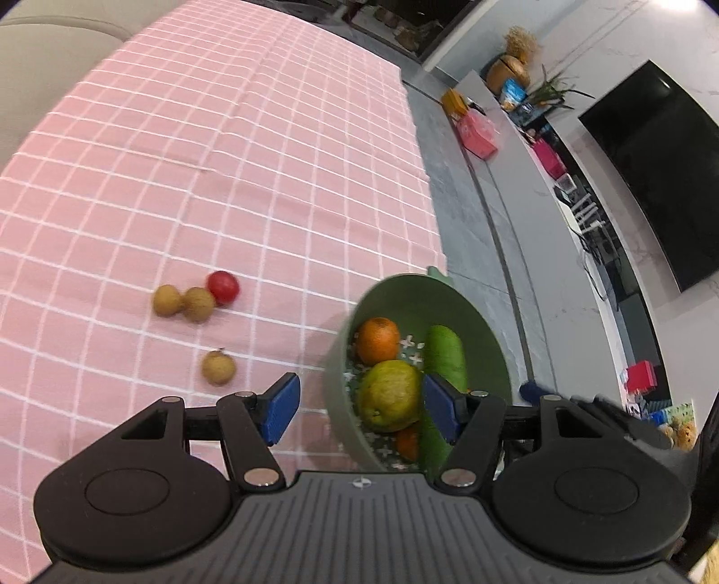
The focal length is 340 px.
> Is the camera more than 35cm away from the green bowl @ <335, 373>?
no
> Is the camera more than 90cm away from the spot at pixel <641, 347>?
yes
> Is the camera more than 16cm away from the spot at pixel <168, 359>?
yes
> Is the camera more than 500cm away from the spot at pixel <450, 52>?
no
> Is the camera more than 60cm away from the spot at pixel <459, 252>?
yes
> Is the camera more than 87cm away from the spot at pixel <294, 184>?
no
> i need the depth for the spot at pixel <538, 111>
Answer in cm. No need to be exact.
Around 175cm.
